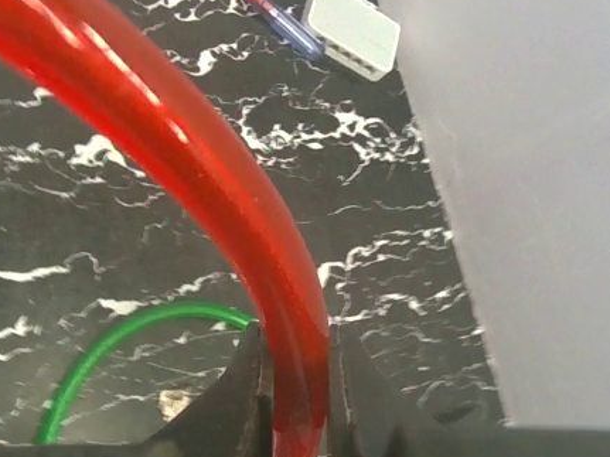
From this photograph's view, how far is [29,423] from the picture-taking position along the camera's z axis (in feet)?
1.35

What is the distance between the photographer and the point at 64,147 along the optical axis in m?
0.48

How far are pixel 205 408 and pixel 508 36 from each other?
1.865ft

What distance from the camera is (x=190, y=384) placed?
0.47 meters

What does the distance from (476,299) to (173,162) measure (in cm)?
59.8

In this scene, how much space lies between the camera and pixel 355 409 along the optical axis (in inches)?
3.53

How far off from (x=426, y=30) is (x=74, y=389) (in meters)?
0.49

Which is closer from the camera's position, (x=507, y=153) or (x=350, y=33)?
(x=507, y=153)

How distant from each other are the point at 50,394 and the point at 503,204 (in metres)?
0.44

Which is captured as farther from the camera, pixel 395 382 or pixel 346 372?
pixel 395 382

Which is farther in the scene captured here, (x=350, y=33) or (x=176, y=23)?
(x=350, y=33)

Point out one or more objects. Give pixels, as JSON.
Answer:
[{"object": "red cable", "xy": [140, 96]}]

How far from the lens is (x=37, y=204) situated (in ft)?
1.50

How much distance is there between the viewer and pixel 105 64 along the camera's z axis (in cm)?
7.8

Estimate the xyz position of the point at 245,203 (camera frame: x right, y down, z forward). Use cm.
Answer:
(-0.9, -0.4, 9.3)

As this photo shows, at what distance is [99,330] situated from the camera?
0.45 meters

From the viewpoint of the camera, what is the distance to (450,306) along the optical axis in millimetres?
626

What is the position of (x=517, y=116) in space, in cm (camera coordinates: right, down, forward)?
(20.0, -10.5, 58.1)
